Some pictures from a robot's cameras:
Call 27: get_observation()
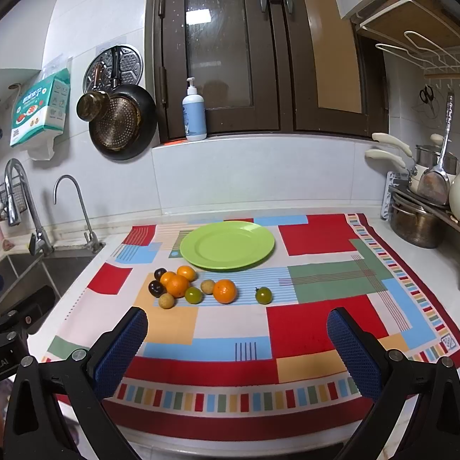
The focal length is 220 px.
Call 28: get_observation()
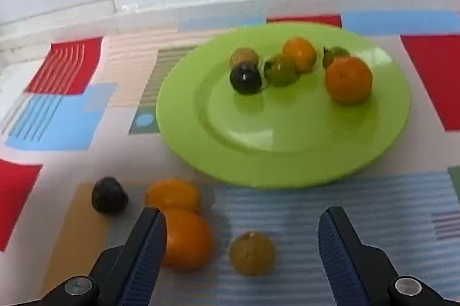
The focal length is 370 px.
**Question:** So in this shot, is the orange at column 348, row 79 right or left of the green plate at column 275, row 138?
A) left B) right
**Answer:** B

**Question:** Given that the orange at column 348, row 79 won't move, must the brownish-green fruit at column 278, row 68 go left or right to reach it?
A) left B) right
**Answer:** B

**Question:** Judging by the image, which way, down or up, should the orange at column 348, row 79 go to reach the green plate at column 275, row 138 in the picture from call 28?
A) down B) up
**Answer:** A

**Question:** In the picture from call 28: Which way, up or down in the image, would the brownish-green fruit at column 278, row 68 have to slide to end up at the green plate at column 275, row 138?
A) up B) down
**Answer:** B

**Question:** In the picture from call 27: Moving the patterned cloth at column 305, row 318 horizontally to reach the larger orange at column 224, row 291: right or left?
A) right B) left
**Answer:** B

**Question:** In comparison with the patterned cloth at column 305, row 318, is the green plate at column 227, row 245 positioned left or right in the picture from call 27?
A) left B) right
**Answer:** A

